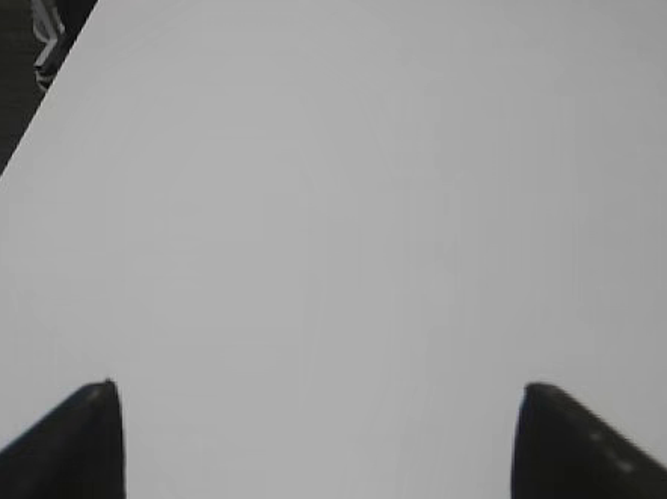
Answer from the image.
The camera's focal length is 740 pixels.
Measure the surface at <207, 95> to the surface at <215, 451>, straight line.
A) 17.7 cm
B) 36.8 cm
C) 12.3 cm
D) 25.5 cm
D
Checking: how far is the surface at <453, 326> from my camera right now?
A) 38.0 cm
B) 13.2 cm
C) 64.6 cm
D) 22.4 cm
A
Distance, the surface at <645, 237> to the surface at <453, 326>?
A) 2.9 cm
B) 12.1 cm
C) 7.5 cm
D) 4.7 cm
B
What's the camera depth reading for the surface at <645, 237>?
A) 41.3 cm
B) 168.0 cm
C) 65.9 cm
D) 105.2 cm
A
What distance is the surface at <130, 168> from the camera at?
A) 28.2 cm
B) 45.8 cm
B
